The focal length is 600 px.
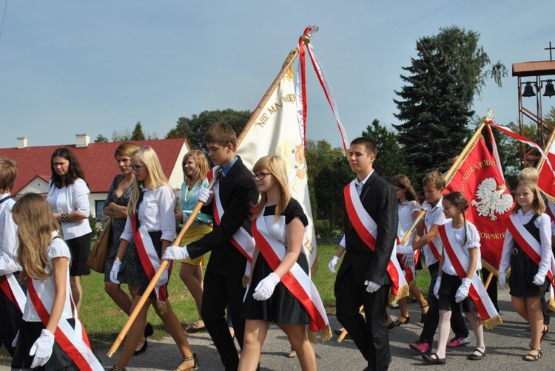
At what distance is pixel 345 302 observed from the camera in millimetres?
5055

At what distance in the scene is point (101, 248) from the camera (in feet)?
19.4

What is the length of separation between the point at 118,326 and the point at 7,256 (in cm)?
320

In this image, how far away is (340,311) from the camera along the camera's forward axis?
5047 mm

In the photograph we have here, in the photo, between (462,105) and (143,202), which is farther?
(462,105)

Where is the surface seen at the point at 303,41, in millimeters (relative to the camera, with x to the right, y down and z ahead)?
(289, -1581, 6598)

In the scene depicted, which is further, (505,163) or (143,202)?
(505,163)

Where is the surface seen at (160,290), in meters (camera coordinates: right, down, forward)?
(-0.99, 0.89, 5.08)

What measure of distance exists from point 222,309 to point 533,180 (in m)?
4.12

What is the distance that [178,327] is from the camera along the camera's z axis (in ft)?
17.6

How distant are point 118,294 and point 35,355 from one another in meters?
2.17

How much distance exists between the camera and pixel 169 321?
5.33 meters

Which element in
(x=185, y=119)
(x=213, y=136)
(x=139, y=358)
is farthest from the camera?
(x=185, y=119)

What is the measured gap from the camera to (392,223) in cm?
484

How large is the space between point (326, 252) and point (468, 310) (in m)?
13.9

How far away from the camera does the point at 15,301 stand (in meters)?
4.52

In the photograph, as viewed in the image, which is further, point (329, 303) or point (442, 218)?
point (329, 303)

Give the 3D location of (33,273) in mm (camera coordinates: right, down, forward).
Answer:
(-1532, 551, 3773)

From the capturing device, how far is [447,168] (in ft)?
97.1

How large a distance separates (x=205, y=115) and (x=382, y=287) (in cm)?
7386

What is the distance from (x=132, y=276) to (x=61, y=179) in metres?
1.65

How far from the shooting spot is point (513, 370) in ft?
18.2

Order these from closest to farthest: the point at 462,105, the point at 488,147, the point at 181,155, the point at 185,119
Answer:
the point at 488,147 → the point at 462,105 → the point at 181,155 → the point at 185,119
